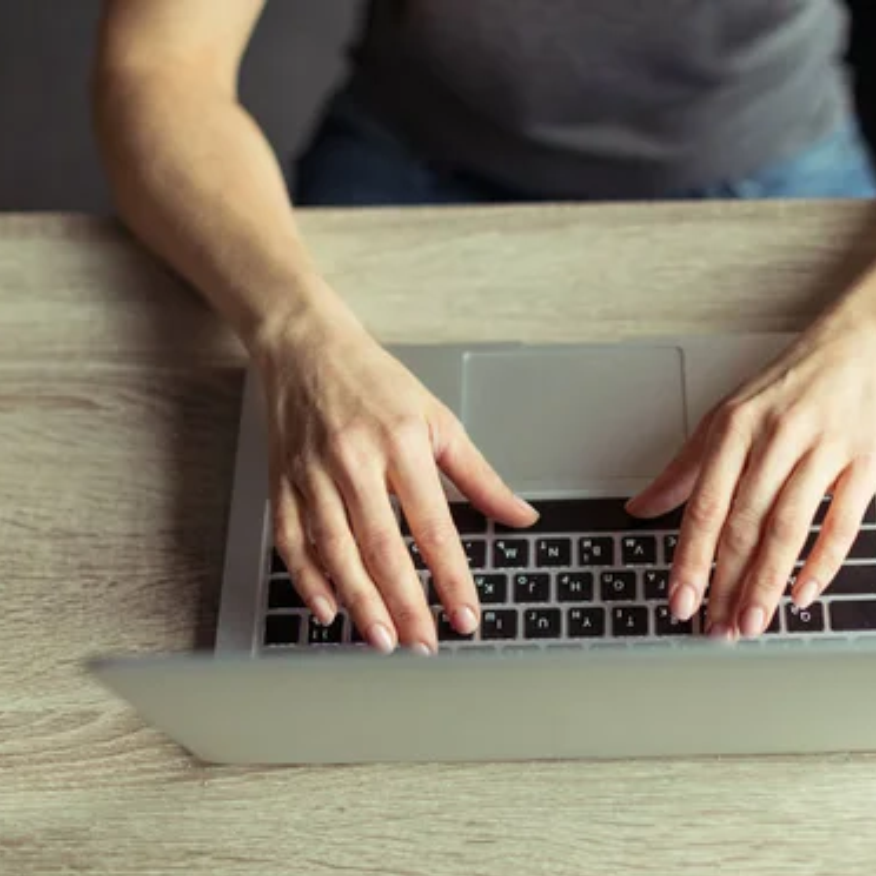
Estimate the true distance between the blue jeans seen at column 417, row 180 and the black key seen at column 594, row 516. Roughly is fine.
Approximately 38 centimetres.
I want to know how far the laptop seen at column 578, row 604 is from the camera. Roughly is fine.
Approximately 89 centimetres.
Does the blue jeans appear closer to the camera than the black key seen at column 594, row 516 in this picture?
No.
Tell me which of point column 771, row 255 and point column 794, row 804 is more distant from the lens.
Point column 771, row 255.
Distance of the laptop seen at column 578, row 604 relative to the laptop keyboard seen at column 592, row 585? Roughly is fine.
Approximately 1 centimetre.
Say whether the laptop keyboard is located less than 63 centimetres from the camera that shot this.
No.
